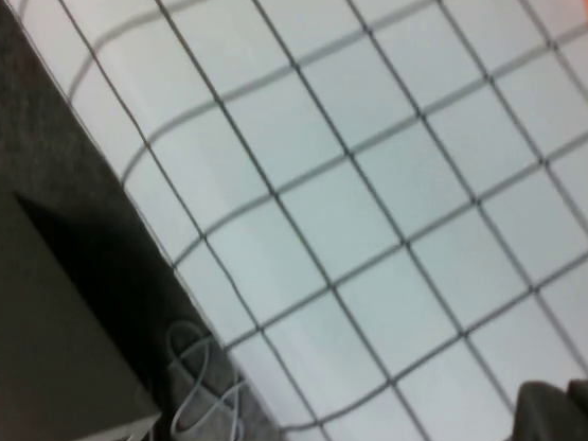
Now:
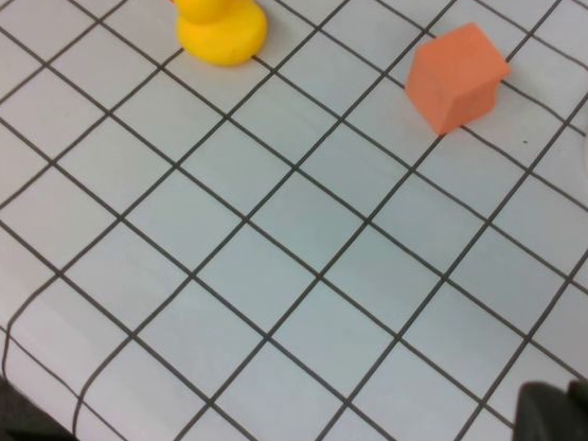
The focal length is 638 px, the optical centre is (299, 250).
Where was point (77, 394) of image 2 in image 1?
[145, 137]
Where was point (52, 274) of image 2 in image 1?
[154, 4]
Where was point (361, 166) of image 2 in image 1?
[503, 16]
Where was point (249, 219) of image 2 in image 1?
[370, 27]
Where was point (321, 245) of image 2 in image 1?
[434, 81]
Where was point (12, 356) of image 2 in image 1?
[87, 76]
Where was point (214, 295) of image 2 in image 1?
[310, 90]
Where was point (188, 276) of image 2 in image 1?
[290, 60]
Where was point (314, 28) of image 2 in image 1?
out of view
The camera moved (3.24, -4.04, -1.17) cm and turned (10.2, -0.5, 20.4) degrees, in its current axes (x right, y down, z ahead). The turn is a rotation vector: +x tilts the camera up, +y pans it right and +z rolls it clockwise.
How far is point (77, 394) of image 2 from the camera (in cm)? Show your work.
Same point in image 1: (145, 137)
Lens distortion: small
With the camera's turn undone = (145, 137) rotated by (-10.2, 0.5, -20.4) degrees = (142, 308)
Disparity in y = 308 − 394 = -86 px
Pixels from centre = 308 − 250 = 58 px
Depth = (focal length × move down − pixels from centre × move ahead) ÷ disparity = (638 × (-4.04) − 58 × (-1.17)) ÷ (-86) = (-2577.52 − (-67.86)) ÷ (-86) = -2509.66 ÷ (-86) = 29.2 cm
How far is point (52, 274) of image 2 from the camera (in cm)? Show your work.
Same point in image 1: (154, 4)
Lens distortion: small
With the camera's turn undone = (154, 4) rotated by (-10.2, 0.5, -20.4) degrees = (112, 186)
Disparity in y = 186 − 274 = -88 px
Pixels from centre = 186 − 250 = -64 px
Depth = (focal length × move down − pixels from centre × move ahead) ÷ disparity = (638 × (-4.04) − (-64) × (-1.17)) ÷ (-88) = (-2577.52 − 74.88) ÷ (-88) = -2652.4 ÷ (-88) = 30.1 cm
